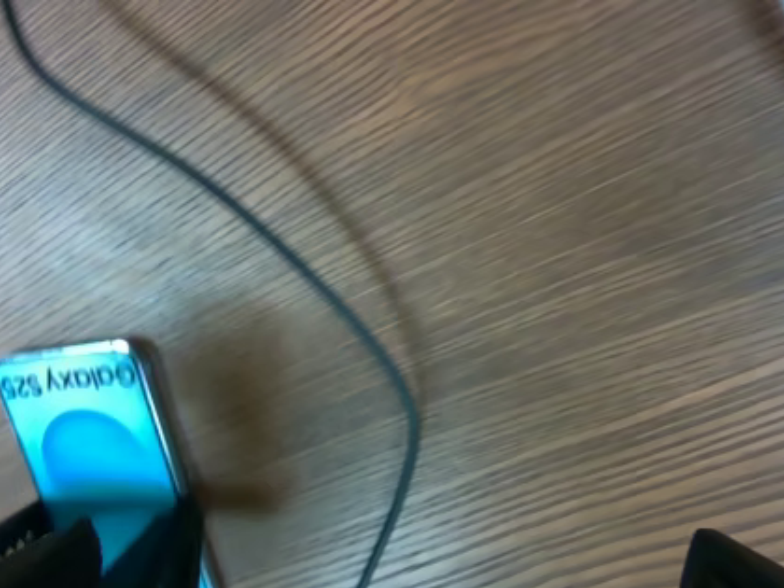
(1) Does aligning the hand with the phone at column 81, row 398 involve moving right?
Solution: No.
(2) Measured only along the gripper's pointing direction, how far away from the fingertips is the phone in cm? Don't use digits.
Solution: Fourteen centimetres.
